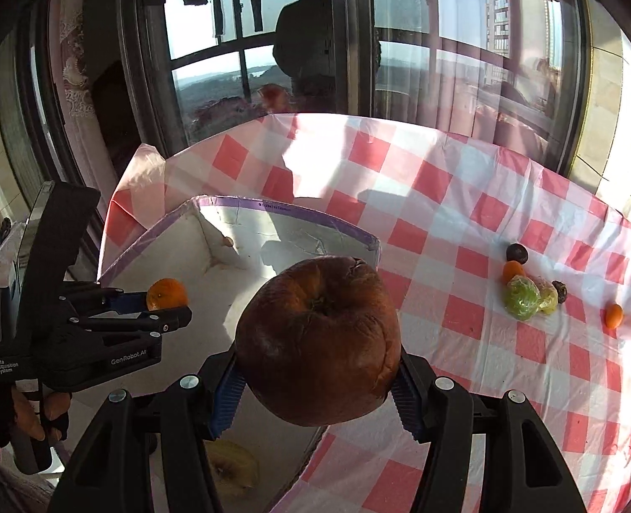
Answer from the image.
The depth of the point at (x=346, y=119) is 14.5 inches.
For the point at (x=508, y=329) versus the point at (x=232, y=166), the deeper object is the point at (x=232, y=166).
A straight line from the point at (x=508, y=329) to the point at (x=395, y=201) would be 10.4 inches long.
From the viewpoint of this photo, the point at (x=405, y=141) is 13.9 inches away.
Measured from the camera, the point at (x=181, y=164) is 11.3 inches away.
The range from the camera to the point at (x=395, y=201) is 16.0 inches.
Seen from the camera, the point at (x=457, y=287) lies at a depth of 12.6 inches.
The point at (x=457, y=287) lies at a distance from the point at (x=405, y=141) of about 9.0 inches.
